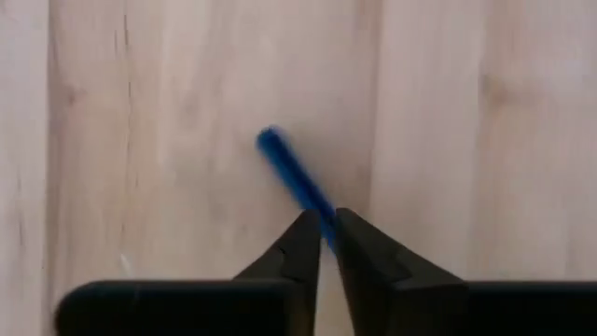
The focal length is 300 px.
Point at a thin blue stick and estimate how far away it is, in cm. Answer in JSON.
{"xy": [291, 170], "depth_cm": 12.6}
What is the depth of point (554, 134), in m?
0.136
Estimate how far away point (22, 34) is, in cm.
12.3
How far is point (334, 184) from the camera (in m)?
0.131
